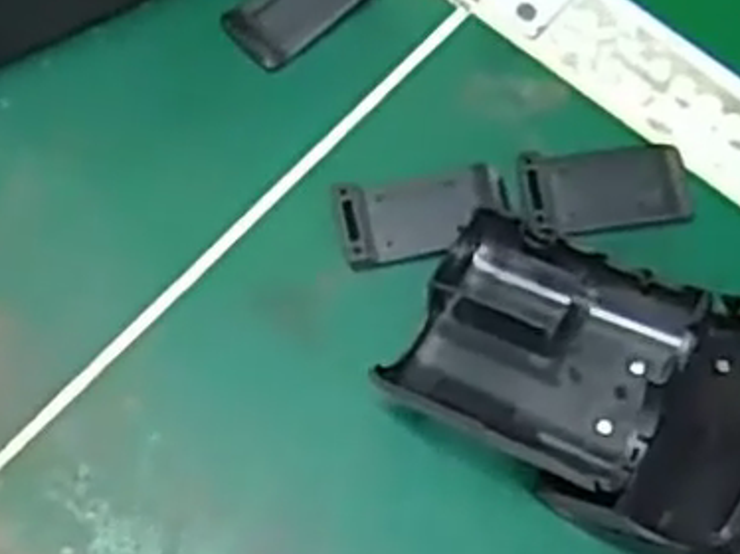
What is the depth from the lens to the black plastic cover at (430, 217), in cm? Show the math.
Edge pixels: (338, 228), (508, 200)
Physical size parallel to the image plane ~ 5.5 cm
Apparent size = sqrt((508 - 338)**2 + (228 - 200)**2) = 172 px
Focal length ~ 1340 px
Distance = focal length * physical size / apparent size = 1340 * 5.5 / 172 = 42.8 cm
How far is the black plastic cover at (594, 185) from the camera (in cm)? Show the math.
Edge pixels: (520, 199), (687, 183)
Physical size parallel to the image plane ~ 5.5 cm
Apparent size = sqrt((687 - 520)**2 + (199 - 183)**2) = 168 px
Distance = focal length * physical size / apparent size = 1340 * 5.5 / 168 = 43.9 cm
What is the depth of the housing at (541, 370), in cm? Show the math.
Edge pixels: (427, 296), (663, 404)
Physical size parallel to the image plane ~ 7.7 cm
Apparent size = sqrt((663 - 427)**2 + (404 - 296)**2) = 260 px
Distance = focal length * physical size / apparent size = 1340 * 7.7 / 260 = 39.7 cm
